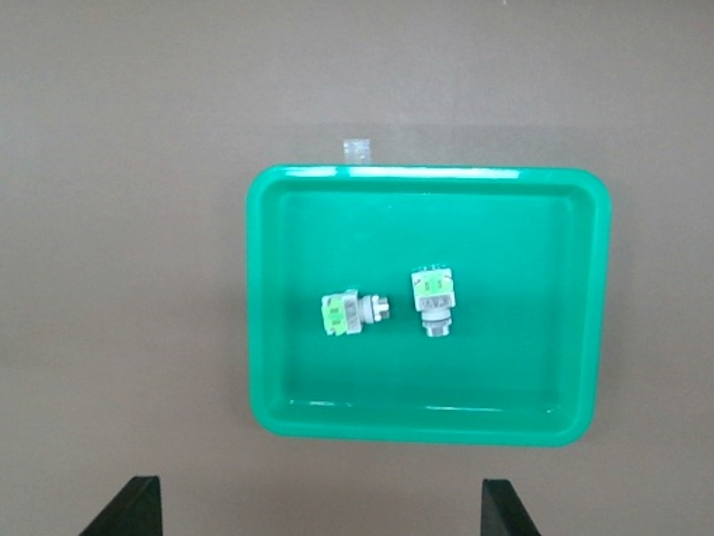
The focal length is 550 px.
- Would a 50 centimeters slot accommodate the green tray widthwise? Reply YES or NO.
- YES
